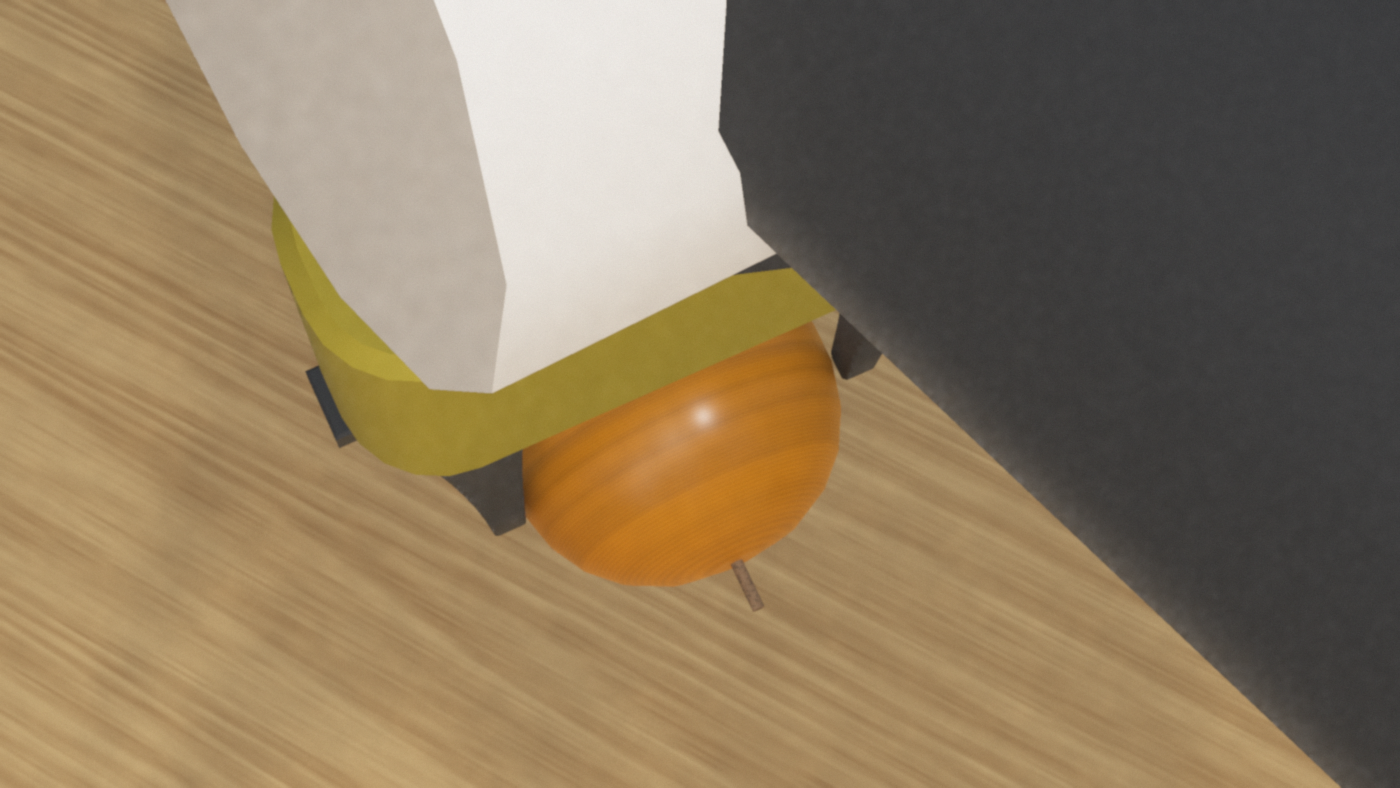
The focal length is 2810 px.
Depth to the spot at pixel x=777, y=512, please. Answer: approx. 21.1 inches
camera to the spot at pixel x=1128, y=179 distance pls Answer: approx. 7.3 inches
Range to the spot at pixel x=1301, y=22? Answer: approx. 7.0 inches
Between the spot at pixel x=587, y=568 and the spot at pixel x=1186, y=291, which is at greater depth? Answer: the spot at pixel x=587, y=568
